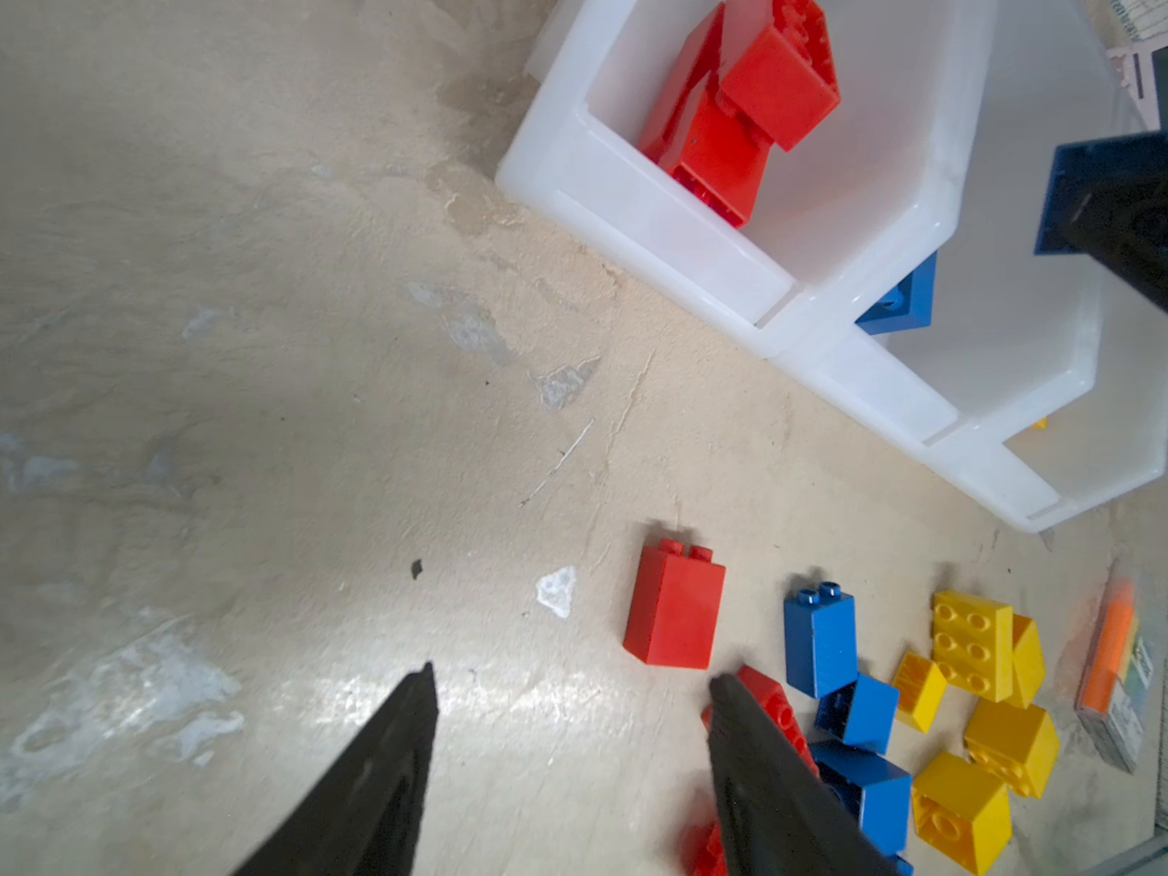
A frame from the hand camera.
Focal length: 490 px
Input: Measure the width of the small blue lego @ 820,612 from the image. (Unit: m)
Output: Around 0.034 m.
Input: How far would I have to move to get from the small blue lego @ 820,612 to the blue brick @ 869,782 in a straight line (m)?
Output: Around 0.072 m.
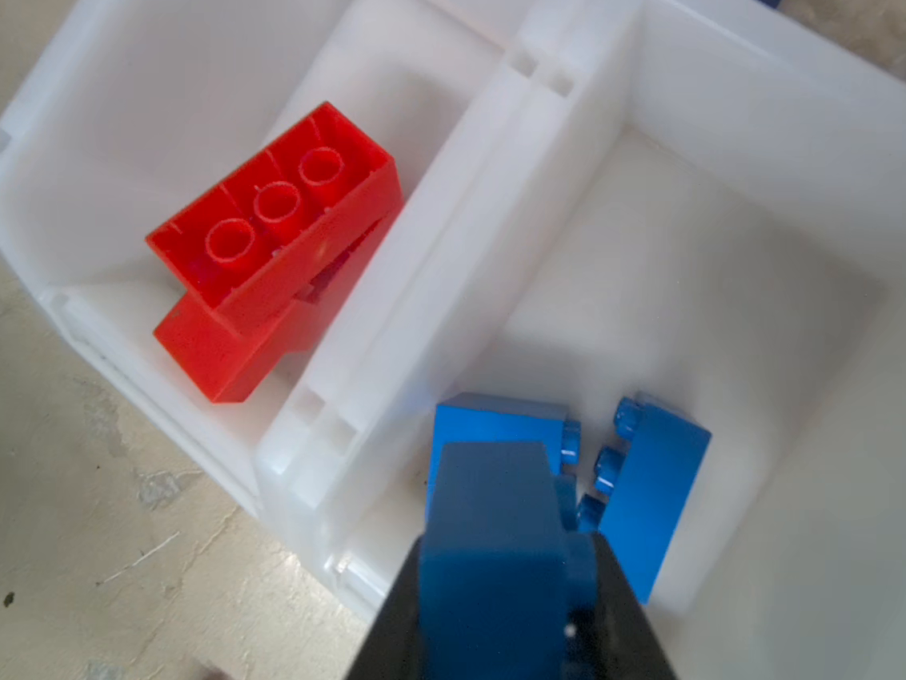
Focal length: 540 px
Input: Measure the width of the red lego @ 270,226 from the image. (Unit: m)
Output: Around 0.037 m.
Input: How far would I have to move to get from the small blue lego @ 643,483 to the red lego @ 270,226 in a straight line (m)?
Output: Around 0.125 m.
